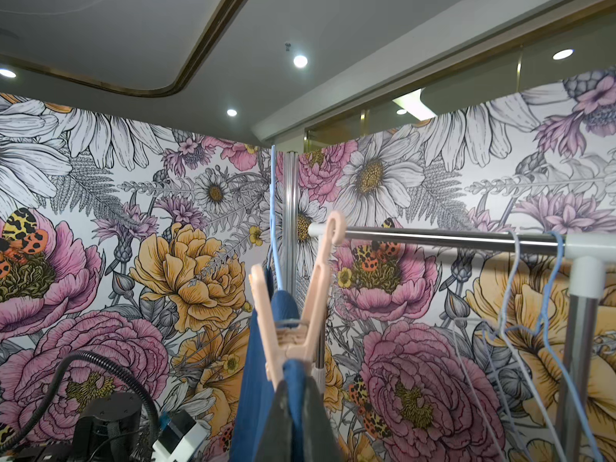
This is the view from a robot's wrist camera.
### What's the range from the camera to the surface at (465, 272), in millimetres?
The depth is 555 mm.

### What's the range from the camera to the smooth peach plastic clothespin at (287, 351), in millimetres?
The depth is 91 mm.

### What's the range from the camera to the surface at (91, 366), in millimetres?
The depth is 592 mm.

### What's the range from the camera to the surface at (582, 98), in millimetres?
The depth is 442 mm.

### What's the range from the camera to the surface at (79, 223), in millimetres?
The depth is 570 mm.

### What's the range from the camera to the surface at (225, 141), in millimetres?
The depth is 787 mm.

